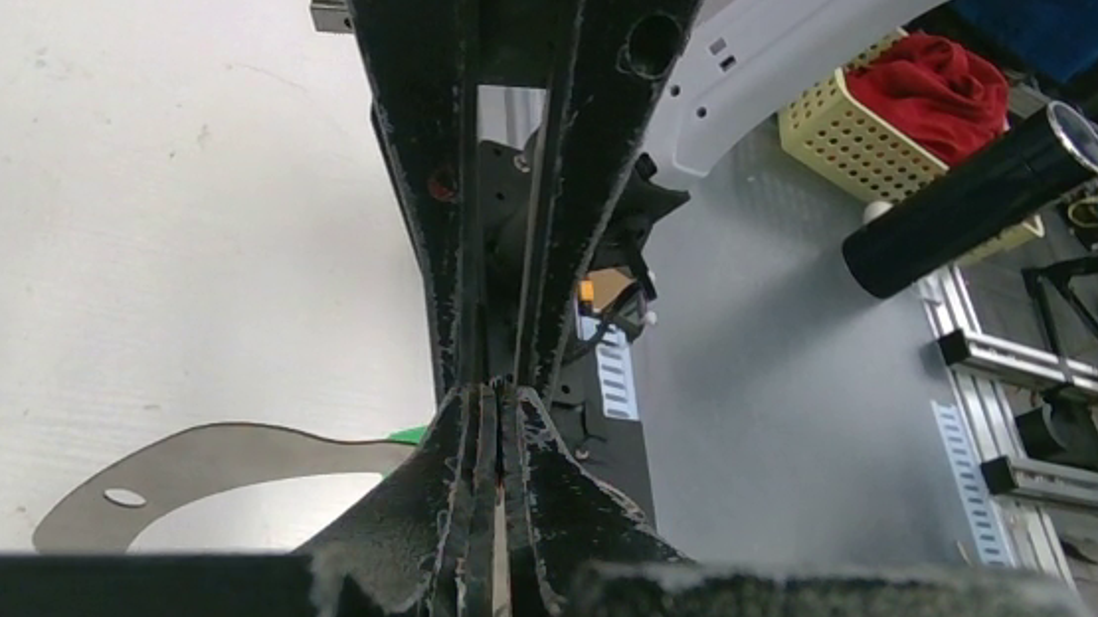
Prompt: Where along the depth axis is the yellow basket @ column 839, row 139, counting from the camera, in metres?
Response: 0.809 m

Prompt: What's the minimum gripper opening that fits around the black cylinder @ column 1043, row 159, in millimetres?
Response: 66 mm

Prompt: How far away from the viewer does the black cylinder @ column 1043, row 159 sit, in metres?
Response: 0.664 m

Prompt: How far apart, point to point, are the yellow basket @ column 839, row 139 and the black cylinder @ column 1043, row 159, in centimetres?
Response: 18.4 cm

